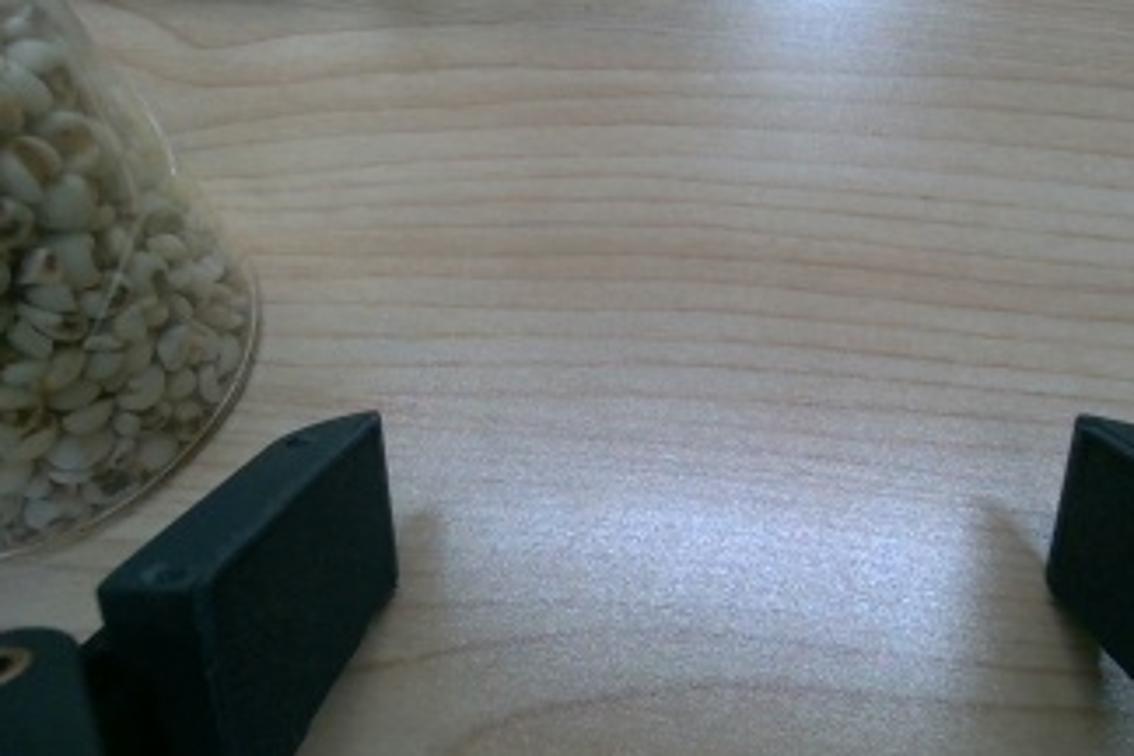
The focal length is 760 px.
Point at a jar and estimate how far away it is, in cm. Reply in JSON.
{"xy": [85, 295], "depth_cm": 8.5}
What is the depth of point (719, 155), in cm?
13.5
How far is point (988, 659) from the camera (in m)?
0.094
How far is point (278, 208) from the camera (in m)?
0.130
